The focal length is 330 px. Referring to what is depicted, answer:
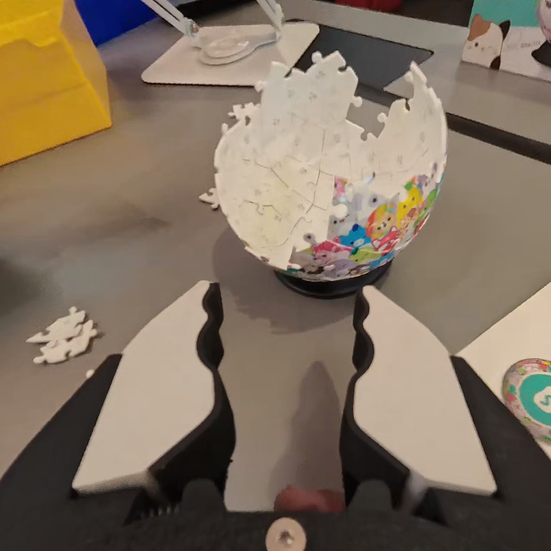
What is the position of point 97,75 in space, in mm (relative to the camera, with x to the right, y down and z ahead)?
(-229, -257, 474)

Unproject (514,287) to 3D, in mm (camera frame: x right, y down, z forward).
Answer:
(153, 8, 202)

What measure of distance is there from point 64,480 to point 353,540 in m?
0.052

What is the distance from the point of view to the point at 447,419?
68 millimetres

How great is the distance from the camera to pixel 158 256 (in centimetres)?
28.5

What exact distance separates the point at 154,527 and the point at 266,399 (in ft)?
0.487

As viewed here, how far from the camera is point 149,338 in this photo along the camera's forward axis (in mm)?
95

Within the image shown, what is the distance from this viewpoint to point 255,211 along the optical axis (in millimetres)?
215

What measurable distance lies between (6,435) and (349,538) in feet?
0.842

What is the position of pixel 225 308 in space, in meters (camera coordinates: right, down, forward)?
(-0.035, 0.025, 0.238)

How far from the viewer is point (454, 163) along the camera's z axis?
0.928 ft

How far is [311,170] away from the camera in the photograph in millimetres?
261

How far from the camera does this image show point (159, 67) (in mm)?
521

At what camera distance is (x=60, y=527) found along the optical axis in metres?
0.051

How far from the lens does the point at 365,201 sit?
0.462 feet

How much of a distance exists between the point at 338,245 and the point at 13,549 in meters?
0.137
